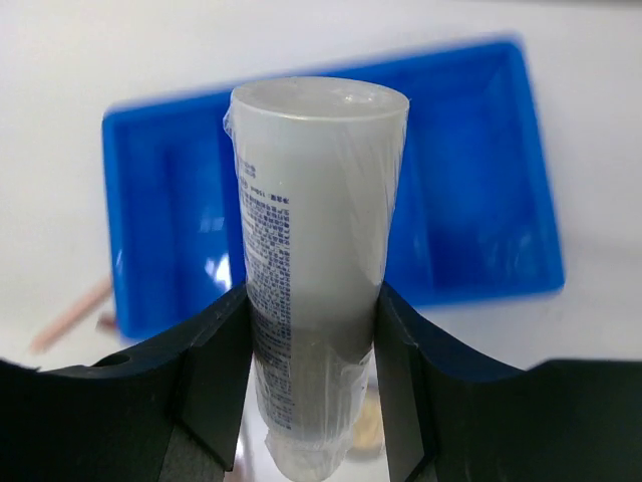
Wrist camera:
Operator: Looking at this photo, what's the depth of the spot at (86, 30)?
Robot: About 0.434 m
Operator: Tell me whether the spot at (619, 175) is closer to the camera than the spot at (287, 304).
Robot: No
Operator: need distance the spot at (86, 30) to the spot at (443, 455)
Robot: About 0.541 m
